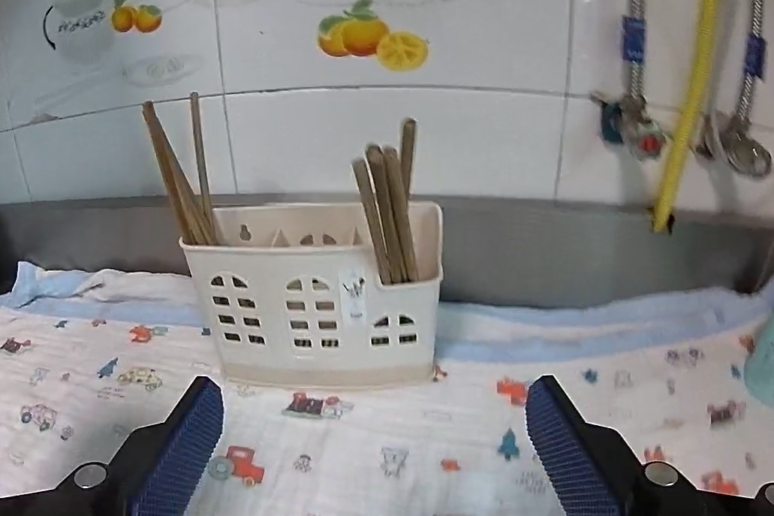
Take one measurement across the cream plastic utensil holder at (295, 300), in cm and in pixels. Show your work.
Physical size ≈ 18.7 cm
Edge pixels: (198, 297), (437, 294)
Size in the image = sqrt((437 - 198)^2 + (297 - 294)^2) = 239 px
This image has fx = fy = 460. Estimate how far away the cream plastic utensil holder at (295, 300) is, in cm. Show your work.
Depth = focal length * physical size / size in the image = 460 * 18.7 / 239 = 36.0 cm
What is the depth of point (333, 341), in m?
0.36
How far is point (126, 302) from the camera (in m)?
0.49
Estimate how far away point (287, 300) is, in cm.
33.9
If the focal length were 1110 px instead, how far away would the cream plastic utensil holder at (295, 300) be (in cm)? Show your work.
Depth = focal length * physical size / size in the image = 1110 * 18.7 / 239 = 86.8 cm
